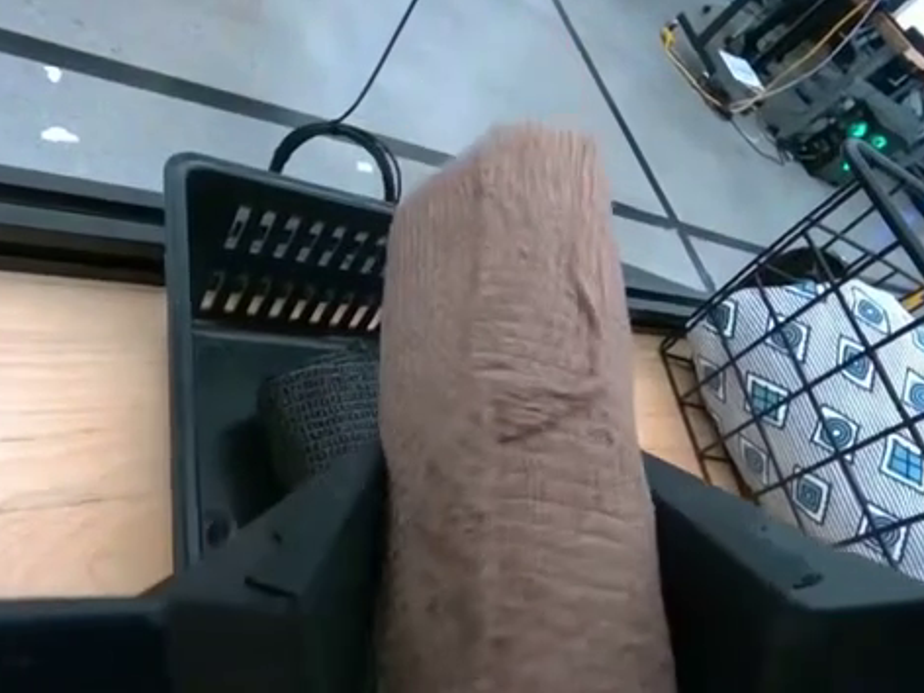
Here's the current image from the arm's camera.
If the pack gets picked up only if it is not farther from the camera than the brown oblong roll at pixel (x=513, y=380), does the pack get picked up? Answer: no
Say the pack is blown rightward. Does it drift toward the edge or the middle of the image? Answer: the edge
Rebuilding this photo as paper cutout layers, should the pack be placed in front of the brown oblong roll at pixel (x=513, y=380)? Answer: no
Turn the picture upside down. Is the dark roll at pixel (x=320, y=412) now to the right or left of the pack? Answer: right
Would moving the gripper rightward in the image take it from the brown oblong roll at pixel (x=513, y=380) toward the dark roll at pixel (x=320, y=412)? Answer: no
